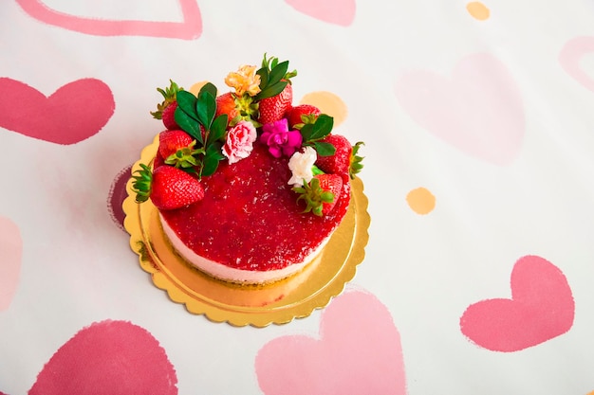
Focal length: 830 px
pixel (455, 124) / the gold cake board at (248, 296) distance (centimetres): 29.7
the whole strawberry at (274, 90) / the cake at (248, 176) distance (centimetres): 7.2
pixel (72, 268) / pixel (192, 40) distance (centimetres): 27.3
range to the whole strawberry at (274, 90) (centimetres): 65.7
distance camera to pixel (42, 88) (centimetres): 75.3
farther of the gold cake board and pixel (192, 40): pixel (192, 40)
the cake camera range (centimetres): 65.1
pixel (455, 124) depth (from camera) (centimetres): 83.5
